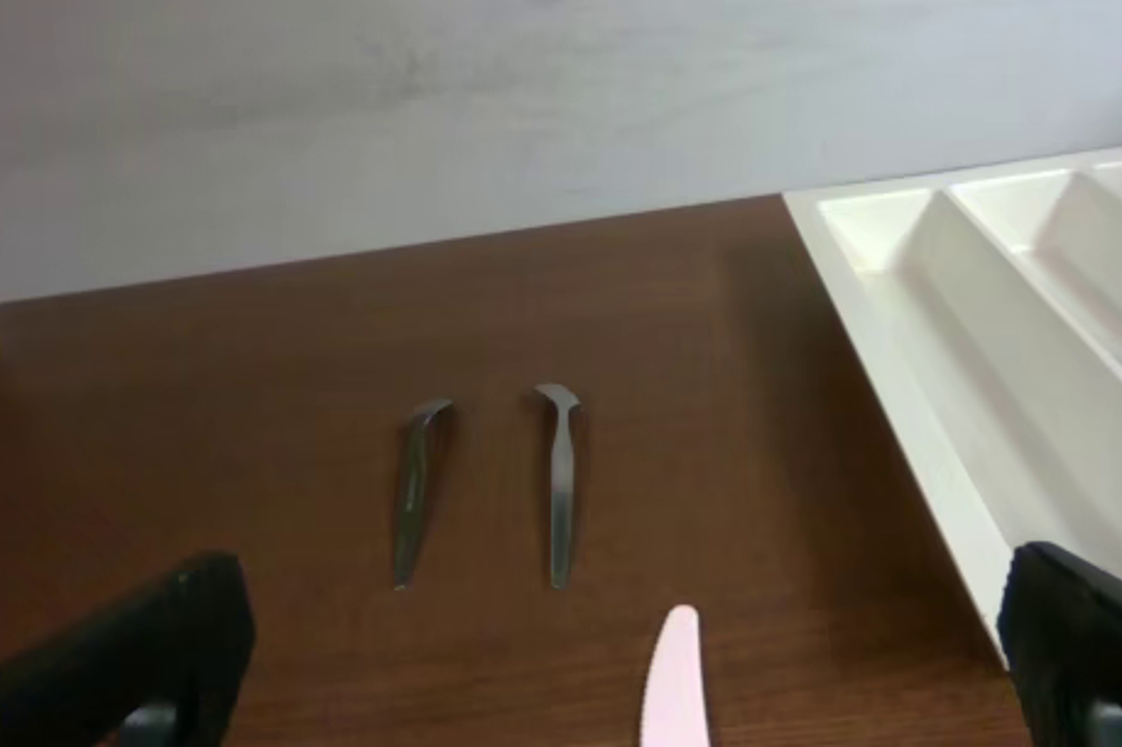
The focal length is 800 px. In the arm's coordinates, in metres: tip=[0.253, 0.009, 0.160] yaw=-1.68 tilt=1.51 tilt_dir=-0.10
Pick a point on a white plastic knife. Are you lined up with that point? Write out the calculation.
White plastic knife: pixel (674, 694)
Spot straight below the gripper: below the image
Offset right in the image ≈ -0.007 m
Offset up in the image ≈ 0.103 m
Image right, in the arm's axes = (cos(yaw), sin(yaw)) = (cos(-1.68), sin(-1.68)) = (-0.109, -0.994)
Image up, in the arm's axes = (-sin(yaw), cos(yaw)) = (0.994, -0.109)
Move = offset right * image right + offset up * image up = -0.007 * (-0.109, -0.994) + 0.103 * (0.994, -0.109) = (0.103, -0.004) m
New position = tip + move = (0.253, 0.009) + (0.103, -0.004) = (0.356, 0.005) m
Length of the move = sqrt(0.103^2 + (-0.004)^2) = 0.103 m
Lined up (within 0.02 m)? 0.103 >= 0.02, so no
